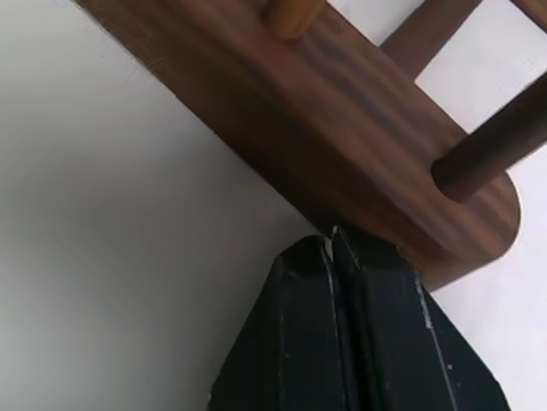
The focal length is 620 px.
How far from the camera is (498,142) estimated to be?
8.4 centimetres

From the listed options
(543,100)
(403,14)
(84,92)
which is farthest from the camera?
(403,14)

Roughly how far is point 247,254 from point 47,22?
0.05m

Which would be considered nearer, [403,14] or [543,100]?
[543,100]

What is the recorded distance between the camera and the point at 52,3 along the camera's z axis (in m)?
0.11

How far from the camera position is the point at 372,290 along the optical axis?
72 mm

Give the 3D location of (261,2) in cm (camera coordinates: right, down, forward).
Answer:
(-0.2, -3.3, 9.9)

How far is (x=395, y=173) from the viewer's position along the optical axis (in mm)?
96

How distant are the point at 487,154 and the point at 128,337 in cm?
5.8

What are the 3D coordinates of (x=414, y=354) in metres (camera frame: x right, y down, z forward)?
(0.015, 0.016, 0.065)

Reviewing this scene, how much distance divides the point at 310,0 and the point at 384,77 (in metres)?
0.02

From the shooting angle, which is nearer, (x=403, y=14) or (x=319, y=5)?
(x=319, y=5)

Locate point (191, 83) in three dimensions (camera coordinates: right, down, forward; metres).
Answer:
(-0.014, -0.021, 0.105)

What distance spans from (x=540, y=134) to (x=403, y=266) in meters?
0.03

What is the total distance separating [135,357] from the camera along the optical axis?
8.9 centimetres

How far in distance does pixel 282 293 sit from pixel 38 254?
0.130 ft

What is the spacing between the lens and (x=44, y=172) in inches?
3.76

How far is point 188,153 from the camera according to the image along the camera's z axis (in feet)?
0.35

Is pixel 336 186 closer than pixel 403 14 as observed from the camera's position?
Yes

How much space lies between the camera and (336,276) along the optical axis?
0.266 feet

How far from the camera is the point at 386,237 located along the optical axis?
100mm

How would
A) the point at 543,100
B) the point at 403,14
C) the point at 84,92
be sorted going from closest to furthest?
the point at 543,100 < the point at 84,92 < the point at 403,14
